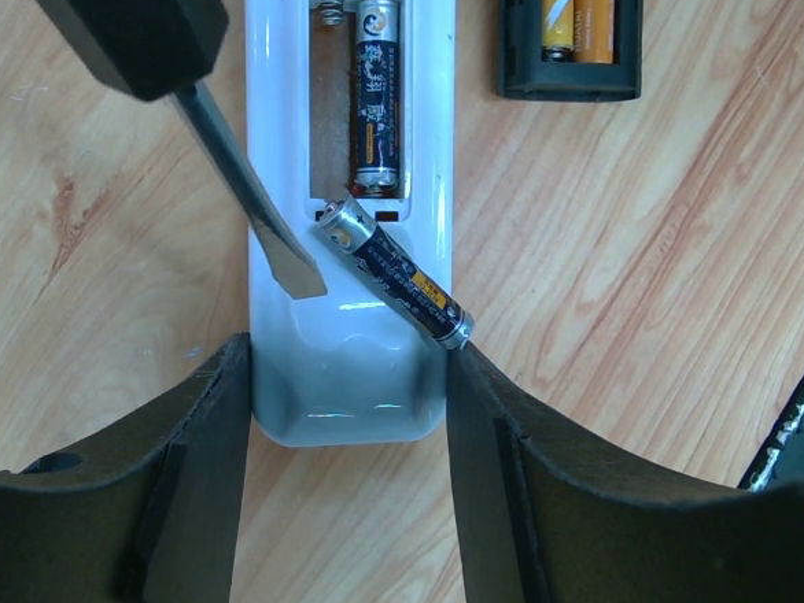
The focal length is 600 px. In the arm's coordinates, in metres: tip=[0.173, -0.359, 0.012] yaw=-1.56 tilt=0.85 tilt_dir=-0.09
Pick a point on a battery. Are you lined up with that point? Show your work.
Battery: pixel (383, 262)
Where the gripper would land if lowered straight down: (350, 350)
Error right in the picture ≈ 0.004 m
Error up in the picture ≈ 0.023 m
Picture right, in the arm's axes = (cos(yaw), sin(yaw)) = (cos(-1.56), sin(-1.56)) = (0.011, -1.000)
Picture up, in the arm's axes = (-sin(yaw), cos(yaw)) = (1.000, 0.011)
Move = error right * picture right + error up * picture up = 0.004 * (0.011, -1.000) + 0.023 * (1.000, 0.011) = (0.023, -0.004) m
Target = tip + move = (0.173, -0.359) + (0.023, -0.004) = (0.196, -0.363) m
Length of the move = sqrt(0.023^2 + (-0.004)^2) = 0.023 m
Lined up (within 0.02 m)? 0.023 >= 0.02, so no
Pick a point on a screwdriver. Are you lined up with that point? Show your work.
Screwdriver: pixel (158, 45)
Where the gripper would land if lowered straight down: (350, 350)
Error right in the picture ≈ -0.029 m
Error up in the picture ≈ 0.041 m
Picture right, in the arm's axes = (cos(yaw), sin(yaw)) = (cos(-1.56), sin(-1.56)) = (0.011, -1.000)
Picture up, in the arm's axes = (-sin(yaw), cos(yaw)) = (1.000, 0.011)
Move = error right * picture right + error up * picture up = -0.029 * (0.011, -1.000) + 0.041 * (1.000, 0.011) = (0.041, 0.029) m
Target = tip + move = (0.173, -0.359) + (0.041, 0.029) = (0.214, -0.330) m
Length of the move = sqrt(0.041^2 + 0.029^2) = 0.050 m
Lined up (within 0.02 m)? 0.050 >= 0.02, so no
